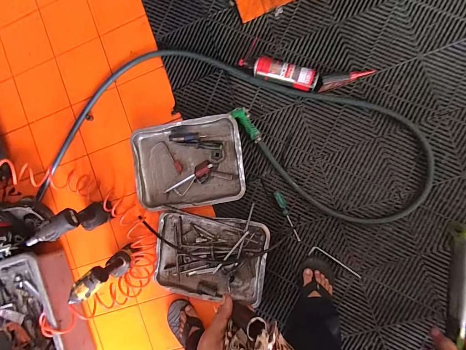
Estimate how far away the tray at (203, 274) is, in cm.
91.0
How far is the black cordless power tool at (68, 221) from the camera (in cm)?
84.7
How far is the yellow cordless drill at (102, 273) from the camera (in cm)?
83.8
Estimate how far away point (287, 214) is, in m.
0.870
